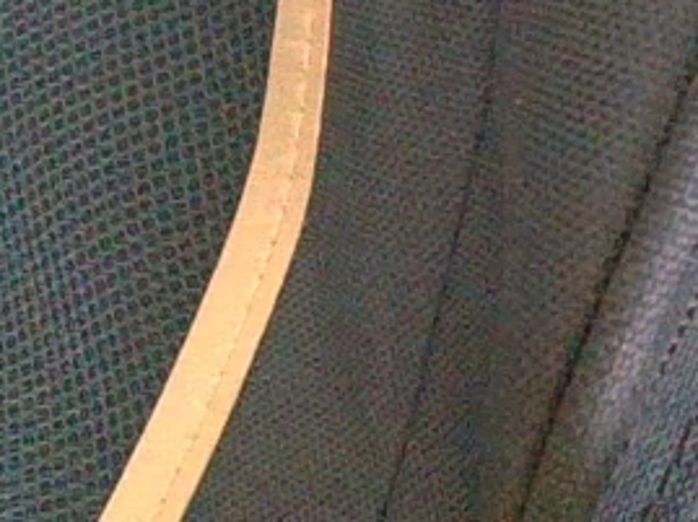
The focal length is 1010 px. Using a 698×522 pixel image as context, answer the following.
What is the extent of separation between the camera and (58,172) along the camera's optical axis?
130mm

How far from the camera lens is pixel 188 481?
12.5 cm

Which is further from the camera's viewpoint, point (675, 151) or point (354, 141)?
point (354, 141)

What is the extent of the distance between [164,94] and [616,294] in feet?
0.234

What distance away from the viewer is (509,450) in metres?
0.082

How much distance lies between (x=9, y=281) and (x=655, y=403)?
0.085m

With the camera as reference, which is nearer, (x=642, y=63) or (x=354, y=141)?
(x=642, y=63)

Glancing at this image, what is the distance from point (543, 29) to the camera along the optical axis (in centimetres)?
8.2

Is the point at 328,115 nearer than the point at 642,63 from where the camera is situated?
No

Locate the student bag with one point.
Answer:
(40, 411)

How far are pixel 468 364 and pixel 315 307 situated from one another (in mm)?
24

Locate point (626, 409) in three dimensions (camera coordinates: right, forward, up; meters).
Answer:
(0.022, 0.076, -0.011)

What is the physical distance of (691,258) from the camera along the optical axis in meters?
0.075

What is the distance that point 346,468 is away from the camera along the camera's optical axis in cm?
11.7

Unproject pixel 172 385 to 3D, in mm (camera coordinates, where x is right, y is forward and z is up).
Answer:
(-21, 126, -15)

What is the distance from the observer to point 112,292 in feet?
0.420

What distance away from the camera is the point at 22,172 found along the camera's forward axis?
0.131m

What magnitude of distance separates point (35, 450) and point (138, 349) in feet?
0.058
